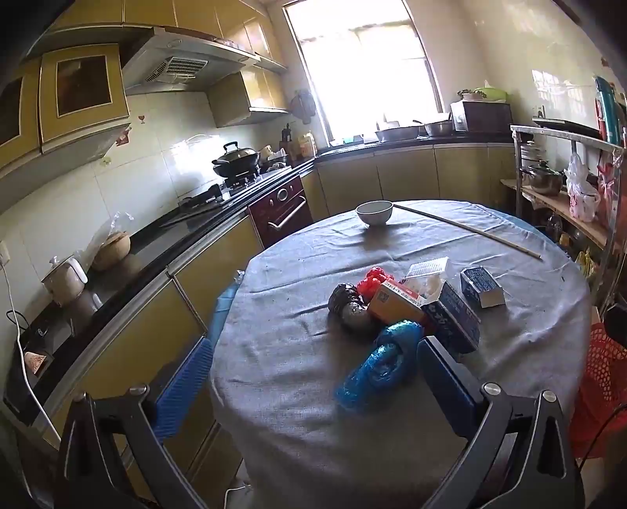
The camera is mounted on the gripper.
Work out which of the crumpled blue bag located at [382, 360] and the long thin stick located at [468, 227] is closer to the camera.
The crumpled blue bag
ok so point [298, 195] and the dark blue carton located at [457, 317], which one is further away from the camera in this shot
Point [298, 195]
Which has the larger distance to the camera, the black bag located at [349, 305] or the orange box located at [396, 304]?
The black bag
How far away does the round table located at [298, 411] sit from the point where this was shot, in cm?
About 27.8 cm
Measure the black bag located at [349, 305] to point [314, 417], straight line. In cm, please.
About 17.6 cm
Say whether point [162, 105] sits closer to the lens than point [321, 201] does. Return a boolean.
True
What's the camera's distance to point [292, 207], in cm?
About 120.3 cm
